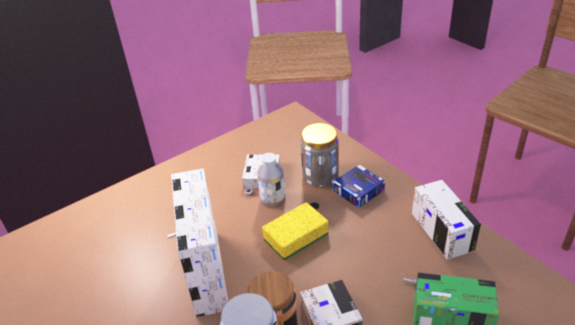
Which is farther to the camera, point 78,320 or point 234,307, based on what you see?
point 78,320

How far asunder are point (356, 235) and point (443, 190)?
0.618 ft

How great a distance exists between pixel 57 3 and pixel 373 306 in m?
1.473

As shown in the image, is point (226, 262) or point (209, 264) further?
point (226, 262)

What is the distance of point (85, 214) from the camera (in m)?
1.154

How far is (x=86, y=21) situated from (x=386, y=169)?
1243mm

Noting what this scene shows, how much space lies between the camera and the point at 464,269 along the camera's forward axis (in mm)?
979

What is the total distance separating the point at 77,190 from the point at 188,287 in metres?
1.468

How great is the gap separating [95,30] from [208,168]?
0.952m

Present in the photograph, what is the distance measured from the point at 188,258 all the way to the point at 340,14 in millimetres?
1813

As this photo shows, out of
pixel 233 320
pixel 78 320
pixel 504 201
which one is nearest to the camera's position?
pixel 233 320

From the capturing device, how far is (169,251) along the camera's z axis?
3.467 feet

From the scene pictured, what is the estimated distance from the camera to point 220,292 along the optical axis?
907 mm

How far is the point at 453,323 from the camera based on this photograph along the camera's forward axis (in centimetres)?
84.8

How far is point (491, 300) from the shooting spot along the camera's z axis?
32.87 inches

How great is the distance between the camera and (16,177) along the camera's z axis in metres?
1.991

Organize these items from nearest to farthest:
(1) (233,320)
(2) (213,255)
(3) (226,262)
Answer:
(1) (233,320) → (2) (213,255) → (3) (226,262)

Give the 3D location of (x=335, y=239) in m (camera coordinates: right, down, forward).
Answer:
(0.095, 0.151, 1.055)

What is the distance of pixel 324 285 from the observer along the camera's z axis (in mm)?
933

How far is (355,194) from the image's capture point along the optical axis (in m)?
1.109

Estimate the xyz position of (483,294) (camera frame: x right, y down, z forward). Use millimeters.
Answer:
(307, 207, 844)

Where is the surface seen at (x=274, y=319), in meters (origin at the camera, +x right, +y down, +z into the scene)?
(-0.018, 0.224, 0.771)

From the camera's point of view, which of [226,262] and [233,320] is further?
[226,262]
